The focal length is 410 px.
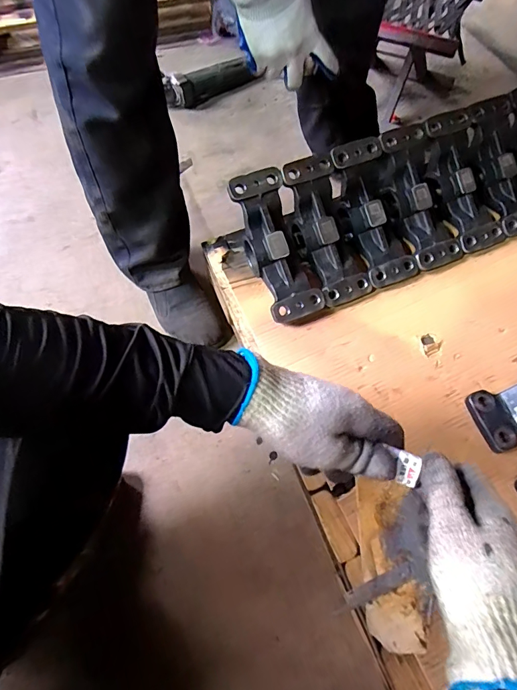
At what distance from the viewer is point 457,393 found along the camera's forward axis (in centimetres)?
57.1

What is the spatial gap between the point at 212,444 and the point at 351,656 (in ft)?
1.106

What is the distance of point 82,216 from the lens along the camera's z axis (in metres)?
0.929

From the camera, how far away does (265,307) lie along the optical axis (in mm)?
649

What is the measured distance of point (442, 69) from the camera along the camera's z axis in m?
1.003

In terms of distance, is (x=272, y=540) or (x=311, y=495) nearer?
(x=311, y=495)

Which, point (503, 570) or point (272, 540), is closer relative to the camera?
point (503, 570)

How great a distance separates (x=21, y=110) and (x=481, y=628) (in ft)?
4.791

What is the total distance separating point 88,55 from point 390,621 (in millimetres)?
707

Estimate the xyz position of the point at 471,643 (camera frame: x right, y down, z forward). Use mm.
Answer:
(129, 179, 255)

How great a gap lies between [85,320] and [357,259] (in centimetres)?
50.3

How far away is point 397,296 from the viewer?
64.8cm

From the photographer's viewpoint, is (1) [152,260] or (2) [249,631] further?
(1) [152,260]

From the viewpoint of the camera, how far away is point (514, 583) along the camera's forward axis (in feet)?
0.862

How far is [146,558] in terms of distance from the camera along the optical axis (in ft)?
2.061

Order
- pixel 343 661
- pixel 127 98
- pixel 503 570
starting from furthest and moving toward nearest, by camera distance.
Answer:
pixel 343 661
pixel 127 98
pixel 503 570

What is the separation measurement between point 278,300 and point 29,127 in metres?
0.983

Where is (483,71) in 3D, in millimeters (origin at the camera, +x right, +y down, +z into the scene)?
(594, -720, 1021)

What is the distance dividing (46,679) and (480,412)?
2.178 feet

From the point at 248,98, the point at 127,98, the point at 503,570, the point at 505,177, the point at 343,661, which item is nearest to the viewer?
the point at 503,570

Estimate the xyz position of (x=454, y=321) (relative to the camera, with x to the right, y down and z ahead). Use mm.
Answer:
(299, -37, 615)

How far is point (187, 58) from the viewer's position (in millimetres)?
1088

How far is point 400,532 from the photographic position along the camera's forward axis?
502 mm
